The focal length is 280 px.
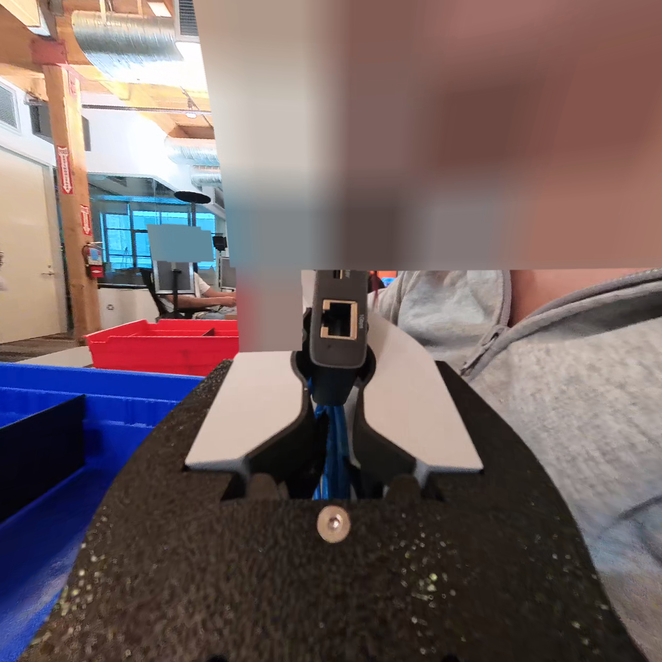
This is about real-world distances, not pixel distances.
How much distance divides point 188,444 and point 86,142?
6021 millimetres

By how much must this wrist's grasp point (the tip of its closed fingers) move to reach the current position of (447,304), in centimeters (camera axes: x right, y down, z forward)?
(9.9, -1.3, 9.4)

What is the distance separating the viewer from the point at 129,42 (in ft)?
6.967

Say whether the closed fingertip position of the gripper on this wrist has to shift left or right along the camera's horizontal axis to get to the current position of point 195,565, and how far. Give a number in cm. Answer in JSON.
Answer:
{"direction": "left", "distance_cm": 2.2}

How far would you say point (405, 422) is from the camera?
0.238 feet

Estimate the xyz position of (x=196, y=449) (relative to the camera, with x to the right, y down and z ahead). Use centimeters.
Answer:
(-3.2, 2.8, 6.5)

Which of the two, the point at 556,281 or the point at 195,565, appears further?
the point at 556,281

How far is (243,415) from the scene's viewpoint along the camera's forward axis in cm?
7.4

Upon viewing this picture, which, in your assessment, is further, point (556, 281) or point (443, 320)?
point (443, 320)

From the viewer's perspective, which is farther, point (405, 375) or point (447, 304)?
point (447, 304)

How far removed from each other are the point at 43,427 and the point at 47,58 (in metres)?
4.388

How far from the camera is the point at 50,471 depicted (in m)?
0.245

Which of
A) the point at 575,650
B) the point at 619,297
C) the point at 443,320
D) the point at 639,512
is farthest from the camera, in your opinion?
the point at 443,320

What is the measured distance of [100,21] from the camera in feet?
6.804

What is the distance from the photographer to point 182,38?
6.552 feet

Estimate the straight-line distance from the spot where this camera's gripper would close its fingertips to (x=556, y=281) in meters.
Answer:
0.125

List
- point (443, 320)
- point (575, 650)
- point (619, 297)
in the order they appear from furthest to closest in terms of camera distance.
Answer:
point (443, 320), point (619, 297), point (575, 650)

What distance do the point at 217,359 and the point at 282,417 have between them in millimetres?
441

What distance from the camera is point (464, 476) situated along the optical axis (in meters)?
0.061

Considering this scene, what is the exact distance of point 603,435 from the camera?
78 millimetres

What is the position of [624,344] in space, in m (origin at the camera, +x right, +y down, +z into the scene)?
(0.095, 0.004, 0.089)

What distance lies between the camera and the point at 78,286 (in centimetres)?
303.5

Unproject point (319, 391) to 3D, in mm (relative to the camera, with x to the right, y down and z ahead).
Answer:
(-4, 23, 105)

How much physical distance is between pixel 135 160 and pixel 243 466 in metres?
5.608

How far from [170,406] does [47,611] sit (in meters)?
0.142

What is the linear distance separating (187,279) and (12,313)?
3.456m

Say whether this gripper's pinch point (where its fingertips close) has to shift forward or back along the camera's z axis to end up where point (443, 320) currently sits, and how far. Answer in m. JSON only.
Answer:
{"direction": "forward", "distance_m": 0.091}
